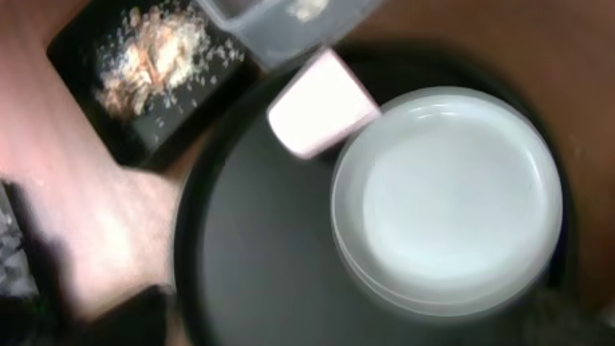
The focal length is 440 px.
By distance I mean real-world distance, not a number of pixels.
Prompt: How far is it from pixel (438, 255) over to pixel (82, 334)?
Response: 321 millimeters

Prompt: How far is it from pixel (110, 47) over to pixel (219, 192)?
Response: 288 millimeters

Prompt: How far is it from pixel (434, 301) over to pixel (233, 158)?
Response: 247 millimeters

Prompt: For this image, is pixel (82, 334) less than 33 millimeters away from the camera?
Response: Nope

Prompt: Depth comparison between pixel (219, 192) and pixel (110, 47): which is farther?
Response: Pixel (110, 47)

Prompt: Does pixel (434, 301) or pixel (556, 343) sit farther from the camera?
Response: Pixel (434, 301)

Prompt: What's the camera's distance to pixel (438, 255)?
Response: 357 millimeters

